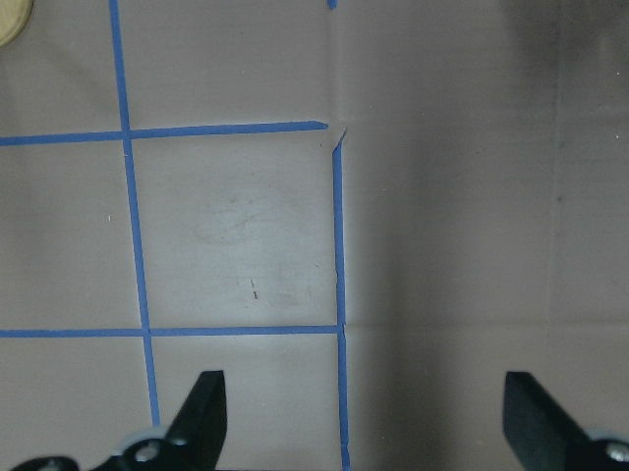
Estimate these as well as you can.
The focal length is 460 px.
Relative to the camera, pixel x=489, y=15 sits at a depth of 47.3 cm.
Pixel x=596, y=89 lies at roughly 47.8 cm from the camera.
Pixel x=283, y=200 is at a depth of 51.6 cm.
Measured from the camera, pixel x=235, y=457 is 57.1 cm away.
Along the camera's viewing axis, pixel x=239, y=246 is 52.8 cm out.
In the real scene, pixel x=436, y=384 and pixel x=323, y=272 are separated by 19.0 cm, point to point.
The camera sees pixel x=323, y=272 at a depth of 52.7 cm.
